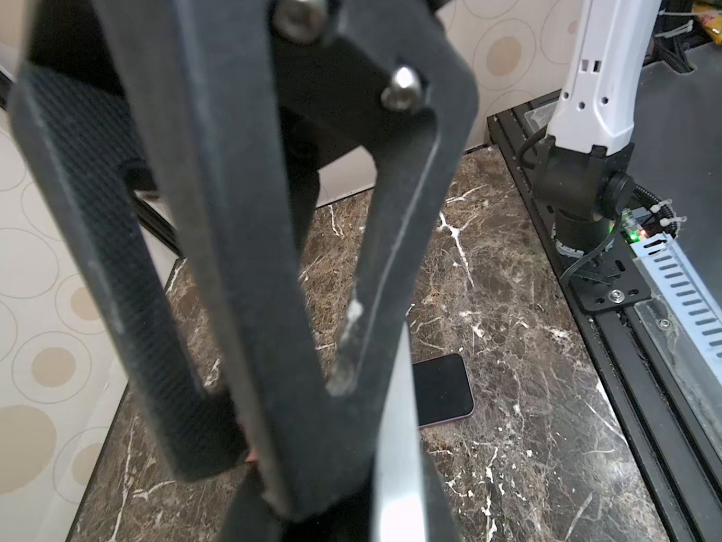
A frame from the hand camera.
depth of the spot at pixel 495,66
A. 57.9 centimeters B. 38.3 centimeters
A
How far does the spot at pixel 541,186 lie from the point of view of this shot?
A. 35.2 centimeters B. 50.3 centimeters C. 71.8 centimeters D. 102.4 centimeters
A
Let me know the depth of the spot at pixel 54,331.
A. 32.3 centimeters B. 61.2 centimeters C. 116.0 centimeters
B
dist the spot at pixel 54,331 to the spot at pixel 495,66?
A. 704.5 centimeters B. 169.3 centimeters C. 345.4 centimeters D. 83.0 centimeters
D
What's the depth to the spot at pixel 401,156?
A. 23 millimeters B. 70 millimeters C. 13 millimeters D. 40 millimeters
B
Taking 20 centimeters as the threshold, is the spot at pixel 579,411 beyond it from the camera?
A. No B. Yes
B
